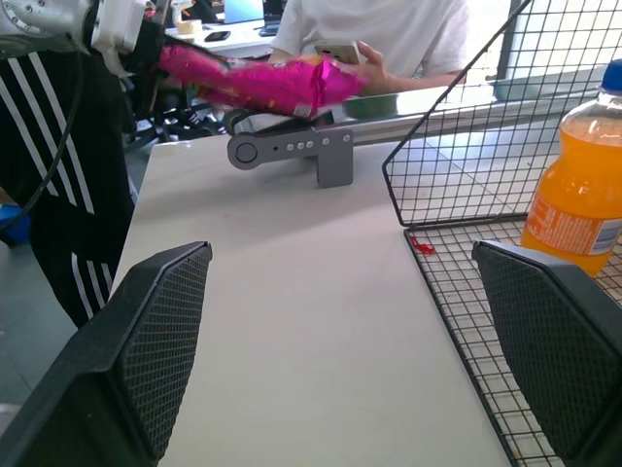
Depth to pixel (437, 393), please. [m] 0.24 m
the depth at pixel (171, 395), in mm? 72 mm
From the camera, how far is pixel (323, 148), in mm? 432 mm
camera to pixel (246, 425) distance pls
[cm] 23 cm
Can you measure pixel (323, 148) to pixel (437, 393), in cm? 28 cm
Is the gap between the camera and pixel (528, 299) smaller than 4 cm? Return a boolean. False
